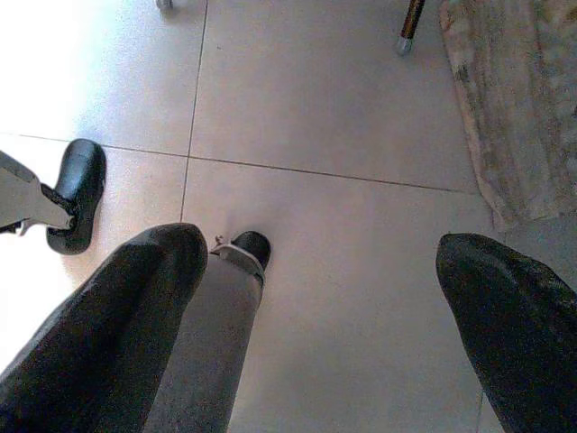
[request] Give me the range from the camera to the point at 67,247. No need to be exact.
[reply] 22 inches
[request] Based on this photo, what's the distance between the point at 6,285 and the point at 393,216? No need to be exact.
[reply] 25 inches
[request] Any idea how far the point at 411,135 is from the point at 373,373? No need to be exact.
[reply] 16 inches
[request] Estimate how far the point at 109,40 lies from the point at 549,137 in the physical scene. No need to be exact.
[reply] 29 inches
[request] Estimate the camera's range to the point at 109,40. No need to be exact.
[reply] 23 inches
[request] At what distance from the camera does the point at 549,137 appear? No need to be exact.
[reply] 23 inches
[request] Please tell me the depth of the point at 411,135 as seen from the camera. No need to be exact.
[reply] 24 inches
